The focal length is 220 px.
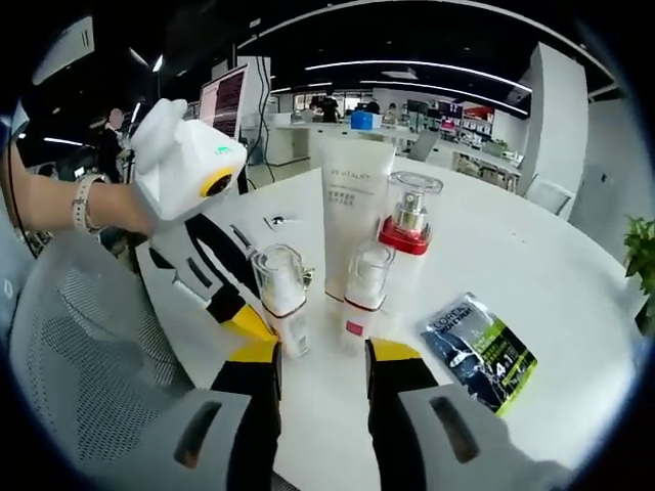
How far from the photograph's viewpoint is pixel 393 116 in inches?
174.11

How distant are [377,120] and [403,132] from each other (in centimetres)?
42.8

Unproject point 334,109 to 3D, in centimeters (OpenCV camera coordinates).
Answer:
(18.0, -287.3, 392.7)

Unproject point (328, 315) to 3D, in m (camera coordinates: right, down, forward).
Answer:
(0.003, 0.080, 0.238)

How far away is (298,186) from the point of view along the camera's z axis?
588 mm

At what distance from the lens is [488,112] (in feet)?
11.517

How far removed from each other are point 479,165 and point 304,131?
129.92 inches

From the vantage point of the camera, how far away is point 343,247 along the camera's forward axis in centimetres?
17.9

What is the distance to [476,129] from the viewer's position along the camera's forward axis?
12.087 ft

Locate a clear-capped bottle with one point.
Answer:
(282, 307)

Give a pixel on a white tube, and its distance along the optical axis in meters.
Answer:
(355, 220), 0.164 meters

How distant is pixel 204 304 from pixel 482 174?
172.01 inches

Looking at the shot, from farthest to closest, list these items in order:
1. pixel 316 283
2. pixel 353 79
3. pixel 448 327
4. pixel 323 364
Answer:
pixel 353 79, pixel 316 283, pixel 448 327, pixel 323 364

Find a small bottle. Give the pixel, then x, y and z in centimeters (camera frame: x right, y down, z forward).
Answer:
[364,295], at (2.7, 3.4, 14.3)

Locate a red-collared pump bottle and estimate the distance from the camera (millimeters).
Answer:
(406, 220), 139 millimeters

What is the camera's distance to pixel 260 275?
0.131 m

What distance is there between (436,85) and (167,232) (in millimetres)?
6082

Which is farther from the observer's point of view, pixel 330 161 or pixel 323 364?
pixel 323 364

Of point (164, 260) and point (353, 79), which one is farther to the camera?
point (353, 79)

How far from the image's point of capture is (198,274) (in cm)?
13.6

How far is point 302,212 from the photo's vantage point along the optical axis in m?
0.456
